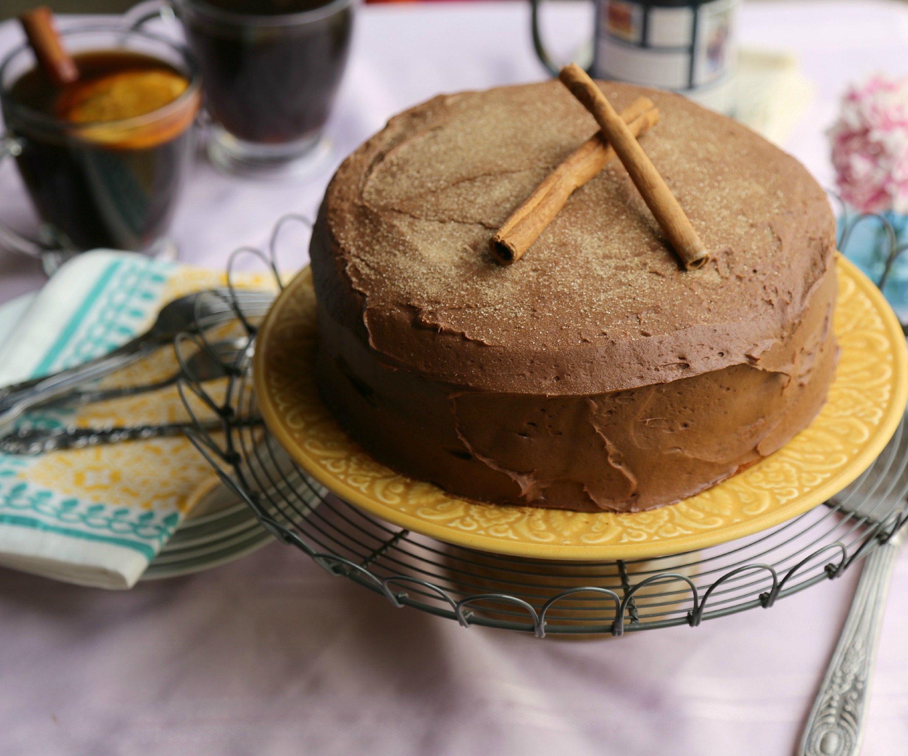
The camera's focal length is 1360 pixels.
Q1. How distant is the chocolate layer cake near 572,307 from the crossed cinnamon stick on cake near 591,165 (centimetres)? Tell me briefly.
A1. Close to 7.2 cm.

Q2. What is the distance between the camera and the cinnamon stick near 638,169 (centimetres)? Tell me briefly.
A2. Looks like 56.2 cm.

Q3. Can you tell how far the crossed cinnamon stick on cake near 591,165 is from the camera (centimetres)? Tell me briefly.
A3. The camera is 57.3 cm from the crossed cinnamon stick on cake near 591,165.

